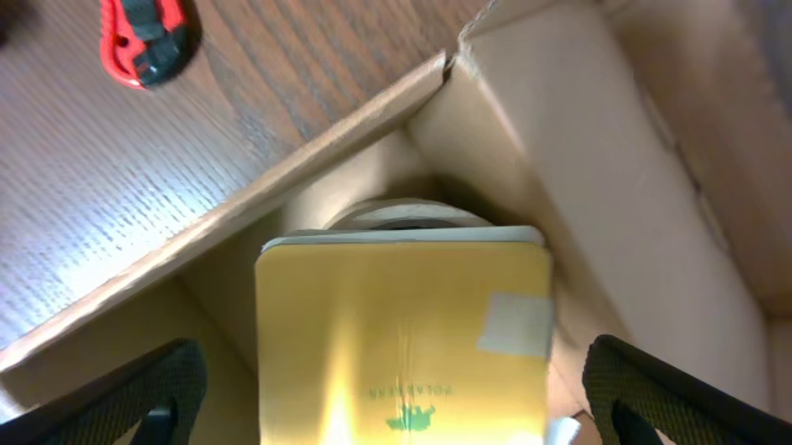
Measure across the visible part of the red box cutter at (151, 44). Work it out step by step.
Real size ≈ 3.5 cm
Opposite edges: (100, 44), (186, 44)
Size in pixels = 186 - 100 = 86 px
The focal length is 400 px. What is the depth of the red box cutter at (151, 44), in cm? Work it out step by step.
Distance from the camera = focal length × real size / size in pixels = 400 × 3.5 / 86 = 16.3 cm
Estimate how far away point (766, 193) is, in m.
0.184
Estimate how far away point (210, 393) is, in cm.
15.9
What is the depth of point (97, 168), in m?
0.182
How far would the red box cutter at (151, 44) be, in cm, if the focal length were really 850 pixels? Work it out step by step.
Distance from the camera = focal length × real size / size in pixels = 850 × 3.5 / 86 = 34.6 cm
